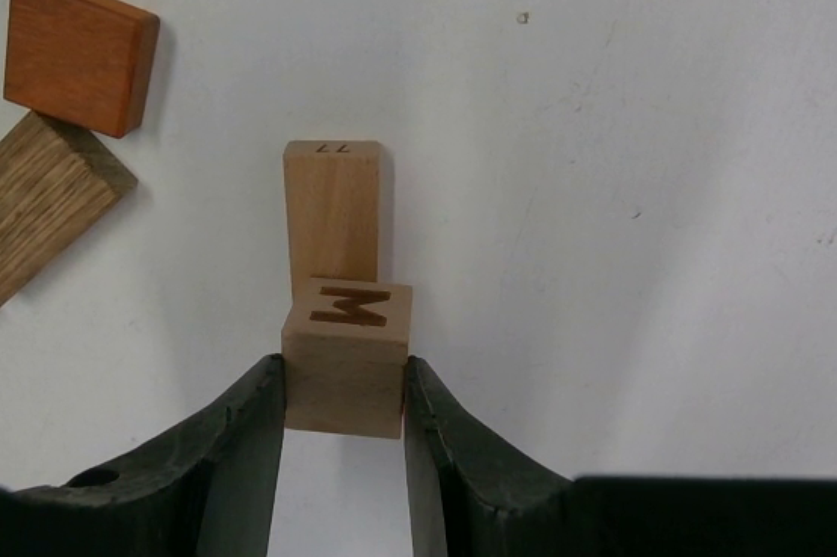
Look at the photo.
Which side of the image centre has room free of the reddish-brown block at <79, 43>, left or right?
right
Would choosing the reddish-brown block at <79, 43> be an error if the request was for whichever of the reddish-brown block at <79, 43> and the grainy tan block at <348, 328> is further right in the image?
yes
